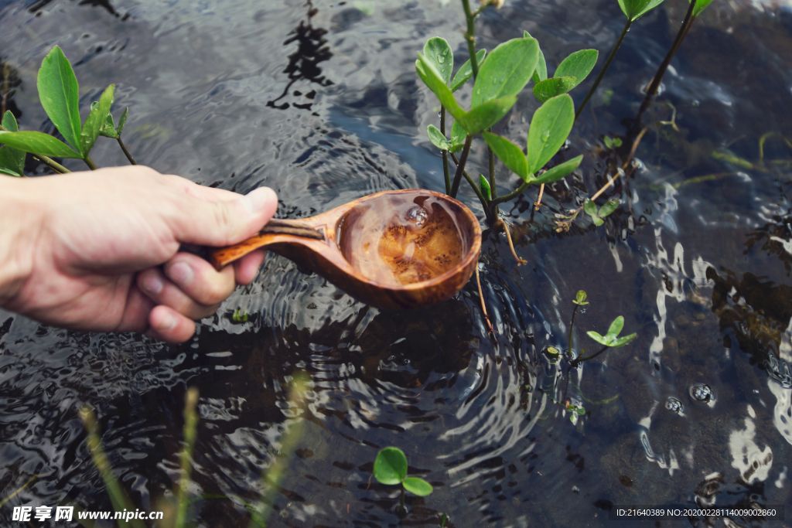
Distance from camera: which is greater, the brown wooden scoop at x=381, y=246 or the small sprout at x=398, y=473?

brown wooden scoop

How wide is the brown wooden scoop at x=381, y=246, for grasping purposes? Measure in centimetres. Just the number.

7.4

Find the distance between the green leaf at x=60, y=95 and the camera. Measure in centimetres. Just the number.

34.1

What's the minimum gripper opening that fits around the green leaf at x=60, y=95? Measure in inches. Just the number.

0.9

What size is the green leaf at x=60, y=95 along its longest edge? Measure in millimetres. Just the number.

63

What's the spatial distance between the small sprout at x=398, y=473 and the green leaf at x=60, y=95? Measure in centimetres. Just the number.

30.2

